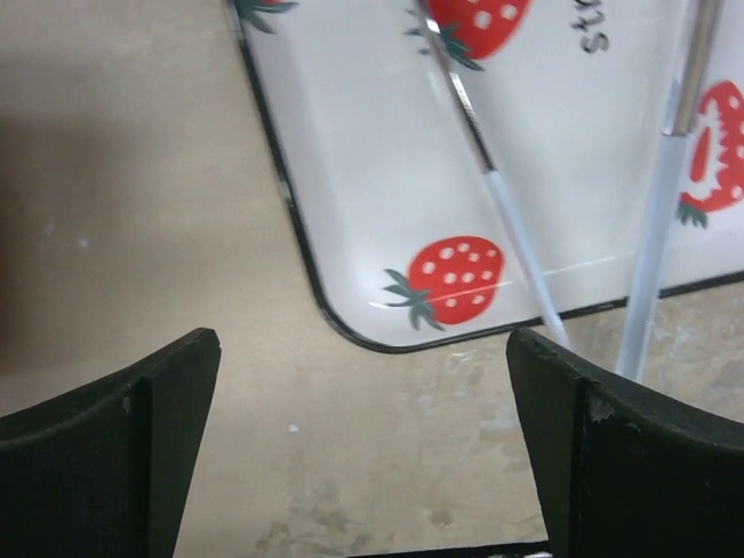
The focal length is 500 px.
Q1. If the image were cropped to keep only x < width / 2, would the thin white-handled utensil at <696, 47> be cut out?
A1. yes

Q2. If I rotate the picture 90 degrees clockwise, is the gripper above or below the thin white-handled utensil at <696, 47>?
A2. above

